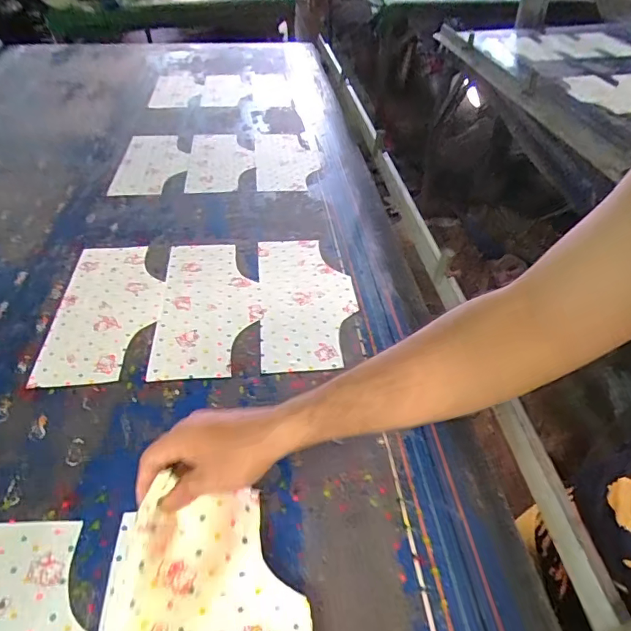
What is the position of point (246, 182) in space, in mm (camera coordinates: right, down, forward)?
(-160, -309, 1086)

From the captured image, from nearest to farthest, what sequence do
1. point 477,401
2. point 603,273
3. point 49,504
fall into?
1. point 603,273
2. point 477,401
3. point 49,504

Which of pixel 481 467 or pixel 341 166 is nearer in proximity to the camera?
pixel 481 467

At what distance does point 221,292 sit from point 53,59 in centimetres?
172.3

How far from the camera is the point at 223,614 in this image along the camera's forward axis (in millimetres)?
399

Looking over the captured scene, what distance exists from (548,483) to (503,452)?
127 millimetres

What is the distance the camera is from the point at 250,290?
77.2 centimetres

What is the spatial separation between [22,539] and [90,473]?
0.084m

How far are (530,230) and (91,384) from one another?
1.951 meters

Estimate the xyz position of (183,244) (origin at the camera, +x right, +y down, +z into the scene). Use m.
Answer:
(-0.243, -0.131, 0.866)

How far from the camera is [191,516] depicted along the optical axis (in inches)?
16.94

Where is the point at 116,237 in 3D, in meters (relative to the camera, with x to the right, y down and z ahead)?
(-0.371, -0.146, 0.875)

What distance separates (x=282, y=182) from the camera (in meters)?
1.053

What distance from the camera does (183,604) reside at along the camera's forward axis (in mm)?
391

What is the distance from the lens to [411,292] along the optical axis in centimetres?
80.2

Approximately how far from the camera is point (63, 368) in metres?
0.637

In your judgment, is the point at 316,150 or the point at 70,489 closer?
the point at 70,489

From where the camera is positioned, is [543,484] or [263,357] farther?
[263,357]

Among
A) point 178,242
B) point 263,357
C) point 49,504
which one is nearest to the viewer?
point 49,504

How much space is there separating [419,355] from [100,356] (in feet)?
1.543

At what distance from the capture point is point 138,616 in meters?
0.363

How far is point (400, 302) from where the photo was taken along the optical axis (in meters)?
0.782

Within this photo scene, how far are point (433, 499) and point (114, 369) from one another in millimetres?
439
